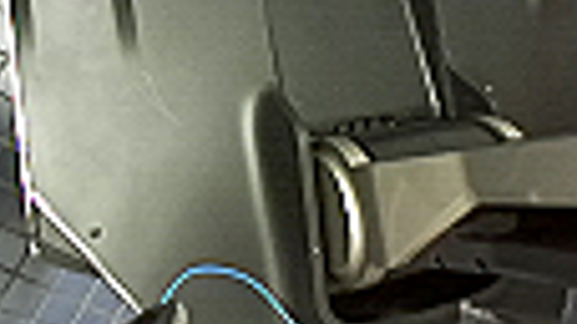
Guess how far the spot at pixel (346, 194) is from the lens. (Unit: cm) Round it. Approx. 35 centimetres
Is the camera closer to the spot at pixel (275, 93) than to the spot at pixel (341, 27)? Yes
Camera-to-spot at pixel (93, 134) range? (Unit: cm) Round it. Approx. 36 centimetres
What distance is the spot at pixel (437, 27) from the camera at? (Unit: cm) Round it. Approx. 49 centimetres
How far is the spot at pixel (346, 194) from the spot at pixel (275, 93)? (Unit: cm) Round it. Approx. 12 centimetres
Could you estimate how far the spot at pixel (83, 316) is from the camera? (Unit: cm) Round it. Approx. 65 centimetres
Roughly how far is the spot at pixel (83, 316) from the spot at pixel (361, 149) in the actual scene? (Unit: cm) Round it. Approx. 51 centimetres
